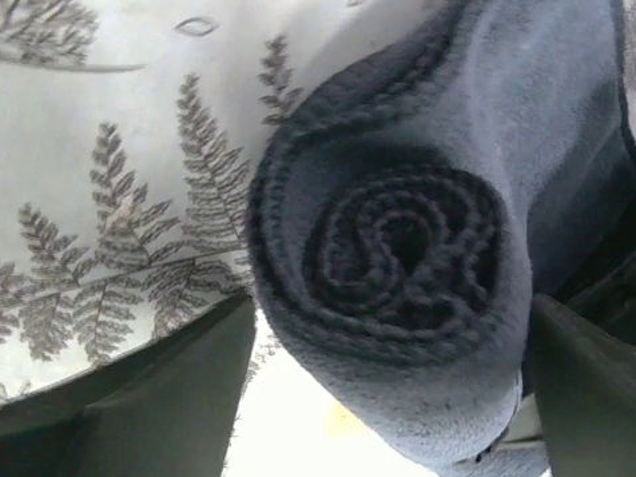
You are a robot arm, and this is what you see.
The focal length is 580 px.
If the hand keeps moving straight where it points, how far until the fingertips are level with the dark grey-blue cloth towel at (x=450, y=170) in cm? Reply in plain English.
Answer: In the pointing direction, the distance still to close between the jaws and the dark grey-blue cloth towel is 1.1 cm.
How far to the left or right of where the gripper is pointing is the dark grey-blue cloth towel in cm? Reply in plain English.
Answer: Lining my fingers up with the dark grey-blue cloth towel takes a sideways move of 1.4 cm right.
